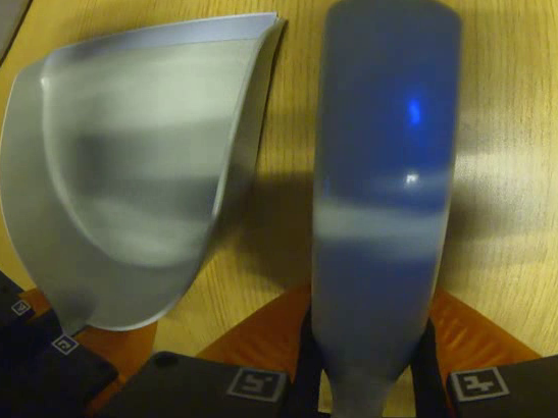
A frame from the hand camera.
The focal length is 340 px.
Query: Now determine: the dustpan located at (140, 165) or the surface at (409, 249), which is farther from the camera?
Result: the dustpan located at (140, 165)
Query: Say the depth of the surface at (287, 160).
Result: 6.1 inches
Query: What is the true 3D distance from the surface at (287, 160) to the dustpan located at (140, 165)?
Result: 3.6 inches
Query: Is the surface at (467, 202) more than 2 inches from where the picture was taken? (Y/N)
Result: Y
